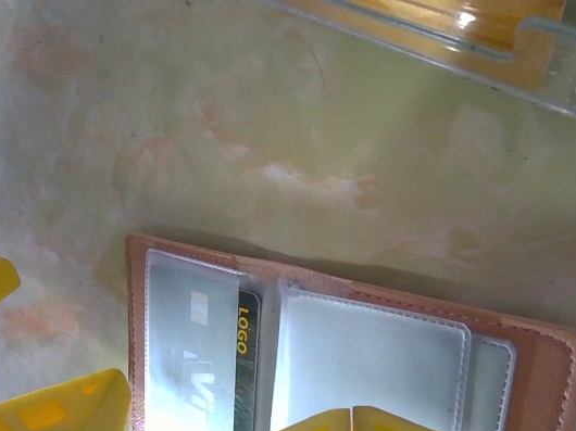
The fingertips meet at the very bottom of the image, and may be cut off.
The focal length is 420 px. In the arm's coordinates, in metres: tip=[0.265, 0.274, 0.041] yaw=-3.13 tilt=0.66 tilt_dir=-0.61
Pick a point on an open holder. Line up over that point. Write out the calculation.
Open holder: pixel (542, 374)
Where the gripper would land: (395, 393)
Offset right in the picture ≈ 0.035 m
Offset up in the picture ≈ 0.009 m
Picture right, in the arm's axes = (cos(yaw), sin(yaw)) = (cos(-3.13), sin(-3.13)) = (-1.000, -0.012)
Picture up, in the arm's axes = (-sin(yaw), cos(yaw)) = (0.012, -1.000)
Move = offset right × picture right + offset up × picture up = 0.035 × (-1.000, -0.012) + 0.009 × (0.012, -1.000) = (-0.035, -0.009) m
Goal = tip + move = (0.265, 0.274) + (-0.035, -0.009) = (0.230, 0.265) m
Distance to move = √((-0.035)² + (-0.009)²) = 0.036 m
Already lined up (within 0.02 m)? 0.036 ≥ 0.02, so no
